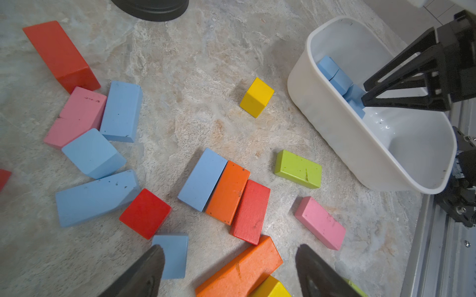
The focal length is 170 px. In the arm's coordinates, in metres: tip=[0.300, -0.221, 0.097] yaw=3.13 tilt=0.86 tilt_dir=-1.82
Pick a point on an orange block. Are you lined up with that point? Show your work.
Orange block: pixel (242, 269)
Going straight down, the gripper lands at: (209, 237)
Error right in the image ≈ 0.030 m
Error up in the image ≈ -0.026 m
Image right, in the arm's axes = (cos(yaw), sin(yaw)) = (cos(3.13), sin(3.13)) = (-1.000, 0.012)
Image up, in the arm's axes = (-sin(yaw), cos(yaw)) = (-0.012, -1.000)
Move = error right × image right + error up × image up = 0.030 × (-1.000, 0.012) + (-0.026) × (-0.012, -1.000) = (-0.030, 0.026) m
Target = tip + move = (0.300, -0.221) + (-0.030, 0.026) = (0.270, -0.195) m
Distance to move = √((-0.030)² + 0.026²) = 0.040 m
Lined up (within 0.02 m)? 0.040 ≥ 0.02, so no
